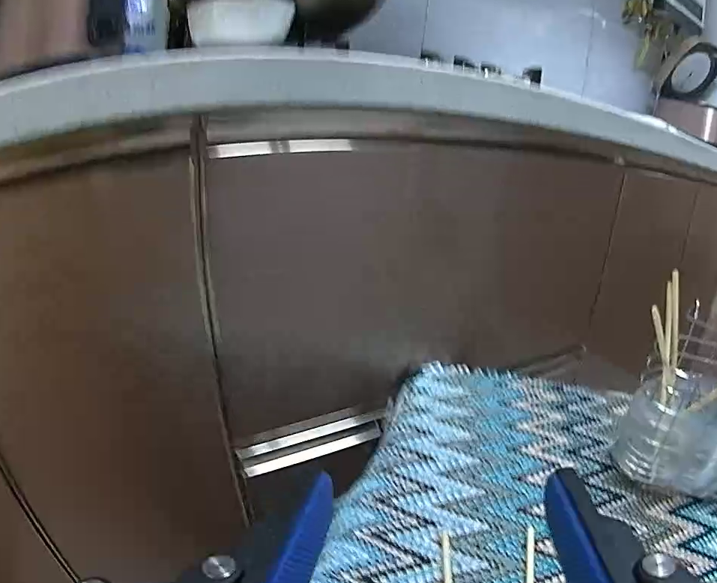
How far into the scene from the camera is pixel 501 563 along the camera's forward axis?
0.291 m

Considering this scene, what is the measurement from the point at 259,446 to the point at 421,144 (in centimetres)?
35.3

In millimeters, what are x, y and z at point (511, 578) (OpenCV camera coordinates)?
(106, 210, 276)

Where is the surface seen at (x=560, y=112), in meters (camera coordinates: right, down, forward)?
(0.224, -0.217, 0.473)

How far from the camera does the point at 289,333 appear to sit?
444 mm

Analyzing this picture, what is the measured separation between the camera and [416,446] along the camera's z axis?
417mm

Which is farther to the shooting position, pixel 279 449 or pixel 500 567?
pixel 279 449

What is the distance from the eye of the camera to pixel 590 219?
0.580 meters

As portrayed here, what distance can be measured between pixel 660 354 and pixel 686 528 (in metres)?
0.167

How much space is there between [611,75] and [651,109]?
0.891ft

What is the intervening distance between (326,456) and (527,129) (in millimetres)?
434

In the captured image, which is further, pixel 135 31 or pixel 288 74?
pixel 135 31

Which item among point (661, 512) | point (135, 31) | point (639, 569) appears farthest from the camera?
point (135, 31)

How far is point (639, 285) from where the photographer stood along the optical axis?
0.714m

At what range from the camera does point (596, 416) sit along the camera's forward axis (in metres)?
0.448

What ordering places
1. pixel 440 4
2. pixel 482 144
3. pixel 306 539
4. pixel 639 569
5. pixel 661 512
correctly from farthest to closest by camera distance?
pixel 440 4
pixel 482 144
pixel 661 512
pixel 306 539
pixel 639 569

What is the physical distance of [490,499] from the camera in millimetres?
352

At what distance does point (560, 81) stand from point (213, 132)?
1177 millimetres

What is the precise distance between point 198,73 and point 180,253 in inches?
5.71

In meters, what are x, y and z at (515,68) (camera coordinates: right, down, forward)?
(0.386, -0.611, 1.081)

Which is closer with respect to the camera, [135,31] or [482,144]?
[482,144]

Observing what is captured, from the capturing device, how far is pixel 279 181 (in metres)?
0.381

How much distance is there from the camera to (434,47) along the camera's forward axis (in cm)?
97.4
